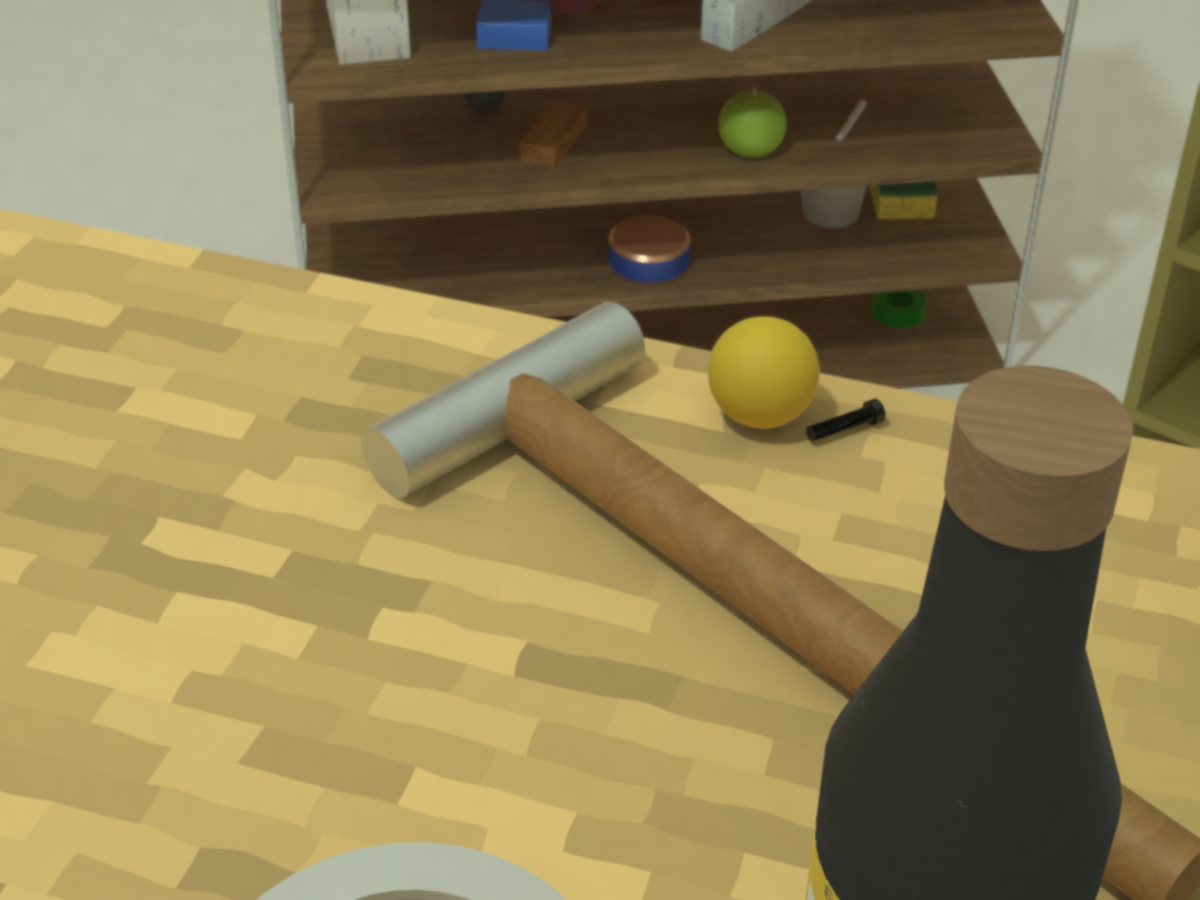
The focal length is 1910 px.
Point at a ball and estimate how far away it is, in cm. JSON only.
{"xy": [763, 372], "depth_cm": 66.1}
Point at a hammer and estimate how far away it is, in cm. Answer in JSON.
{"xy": [690, 530], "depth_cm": 61.4}
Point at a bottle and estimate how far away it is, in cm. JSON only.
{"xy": [990, 672], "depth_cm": 34.7}
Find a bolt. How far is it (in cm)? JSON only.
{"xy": [848, 420], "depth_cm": 68.2}
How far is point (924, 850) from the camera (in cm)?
36.5
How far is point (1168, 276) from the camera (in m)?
1.662
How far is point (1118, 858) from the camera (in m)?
0.519
